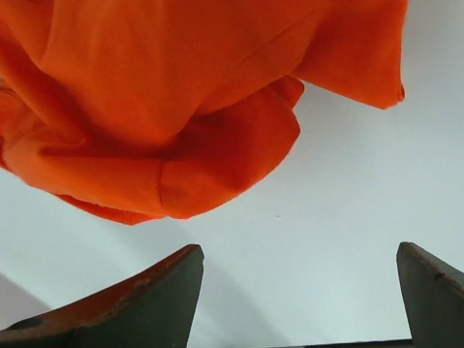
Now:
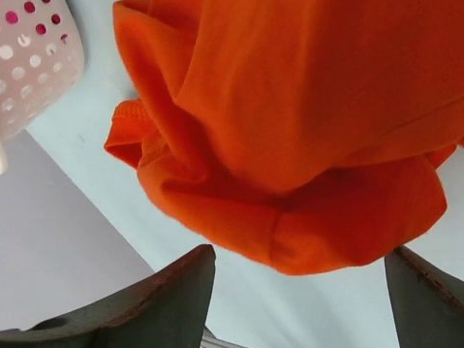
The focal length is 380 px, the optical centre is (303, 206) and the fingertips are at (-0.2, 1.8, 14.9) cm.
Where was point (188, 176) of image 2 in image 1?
[65, 142]
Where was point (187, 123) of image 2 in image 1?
[55, 90]
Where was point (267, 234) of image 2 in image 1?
[155, 181]
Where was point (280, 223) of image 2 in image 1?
[165, 170]
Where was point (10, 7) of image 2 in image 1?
out of view
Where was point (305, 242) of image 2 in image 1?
[192, 182]
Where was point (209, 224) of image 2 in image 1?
[97, 181]
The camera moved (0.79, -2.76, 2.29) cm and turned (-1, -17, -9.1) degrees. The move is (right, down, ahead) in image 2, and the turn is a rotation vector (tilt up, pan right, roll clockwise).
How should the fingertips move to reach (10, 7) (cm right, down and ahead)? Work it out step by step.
In image 1: out of view, so can't triangulate
Estimated depth ≈ 19.6 cm
Right of the camera ≈ -15.3 cm
Down from the camera ≈ -10.4 cm
From the fingertips = (right, down, depth) − fingertips = (-15.3, -10.4, 19.6) − (-0.2, 1.8, 14.9) = (-15.1, -12.2, 4.7) cm
Between the fingers? no
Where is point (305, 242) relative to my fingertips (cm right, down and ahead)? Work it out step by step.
In image 1: (192, 182)
Lens distortion: small
With the camera's turn undone = (192, 182) rotated by (1, 17, 9.1) degrees = (313, 169)
Disparity in y = 169 − 242 = -73 px
Pixels from centre = 169 − 206 = -37 px
Depth = (focal length × move down − pixels from centre × move ahead) ÷ disparity = (380 × (-2.76) − (-37) × 2.29) ÷ (-73) = (-1048.8 − (-84.73)) ÷ (-73) = -964.07 ÷ (-73) = 13.2 cm
Right of the camera = (x − centre x) × depth ÷ focal length = (305 − 303) × 13.2 ÷ 380 = 0.1 cm
Down from the camera = (y − centre y) × depth ÷ focal length = (242 − 206) × 13.2 ÷ 380 = 1.3 cm
From the fingertips = (right, down, depth) − fingertips = (0.1, 1.3, 13.2) − (-0.2, 1.8, 14.9) = (0.3, -0.5, -1.7) cm
Between the fingers? maybe
